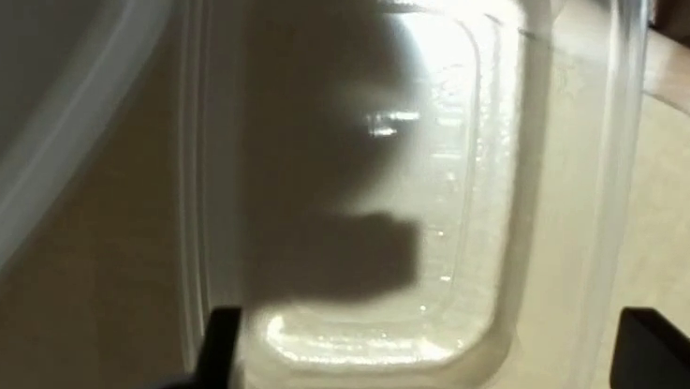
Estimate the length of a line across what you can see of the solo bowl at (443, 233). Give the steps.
Actual span ≈ 18.7 cm
Edges: (181, 198), (625, 198)
Apparent span = 625 − 181 = 444 px
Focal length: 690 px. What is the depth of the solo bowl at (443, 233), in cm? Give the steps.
Distance = focal length × actual span ÷ apparent span = 690 × 18.7 ÷ 444 = 29.1 cm
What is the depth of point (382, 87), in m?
0.270
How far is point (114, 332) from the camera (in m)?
0.291
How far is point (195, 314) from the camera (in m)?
0.291
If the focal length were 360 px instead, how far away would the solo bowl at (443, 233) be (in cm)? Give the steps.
Distance = focal length × actual span ÷ apparent span = 360 × 18.7 ÷ 444 = 15.2 cm
